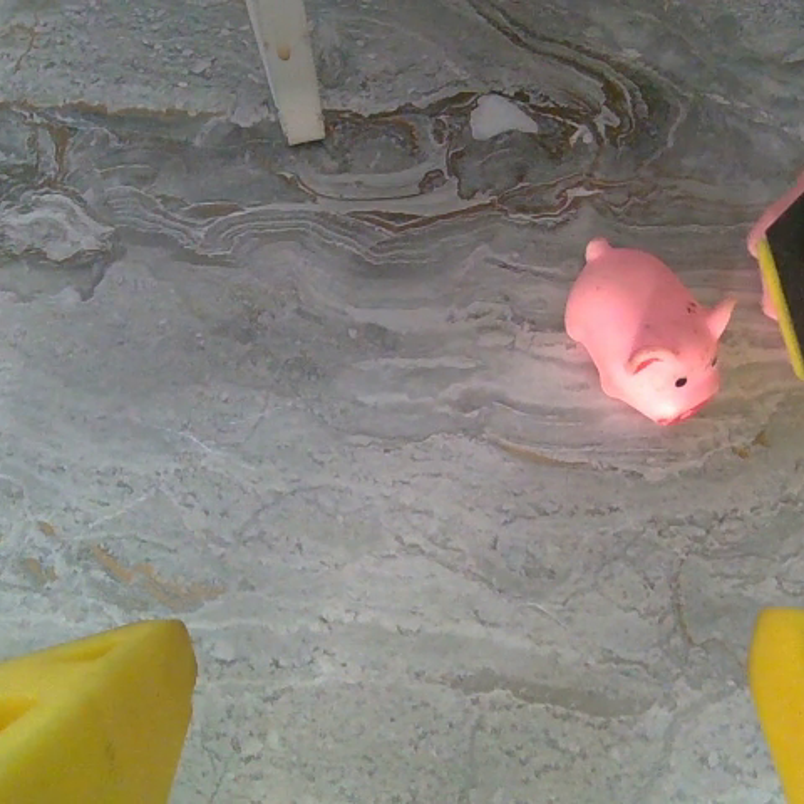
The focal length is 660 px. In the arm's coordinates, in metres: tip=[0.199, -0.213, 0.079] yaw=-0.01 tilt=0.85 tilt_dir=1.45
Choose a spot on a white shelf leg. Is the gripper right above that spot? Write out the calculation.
White shelf leg: at (290, 101)
Spot straight below the gripper: (433, 660)
Offset right in the image ~ -0.043 m
Offset up in the image ~ 0.144 m
Image right, in the arm's axes = (cos(yaw), sin(yaw)) = (cos(-0.01), sin(-0.01)) = (1.000, -0.010)
Image up, in the arm's axes = (-sin(yaw), cos(yaw)) = (0.010, 1.000)
Move = offset right * image right + offset up * image up = -0.043 * (1.000, -0.010) + 0.144 * (0.010, 1.000) = (-0.042, 0.144) m
Target = tip + move = (0.199, -0.213) + (-0.042, 0.144) = (0.157, -0.069) m
Length of the move = sqrt((-0.042)**2 + 0.144**2) = 0.150 m
Lined up (within 0.02 m)? 0.150 >= 0.02, so no
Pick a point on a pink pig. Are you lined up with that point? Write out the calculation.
Pink pig: at (640, 325)
Spot straight below the gripper: (433, 660)
Offset right in the image ~ 0.048 m
Offset up in the image ~ 0.075 m
Image right, in the arm's axes = (cos(yaw), sin(yaw)) = (cos(-0.01), sin(-0.01)) = (1.000, -0.010)
Image up, in the arm's axes = (-sin(yaw), cos(yaw)) = (0.010, 1.000)
Move = offset right * image right + offset up * image up = 0.048 * (1.000, -0.010) + 0.075 * (0.010, 1.000) = (0.049, 0.075) m
Target = tip + move = (0.199, -0.213) + (0.049, 0.075) = (0.248, -0.138) m
Length of the move = sqrt(0.049**2 + 0.075**2) = 0.090 m
Lined up (within 0.02 m)? 0.090 >= 0.02, so no
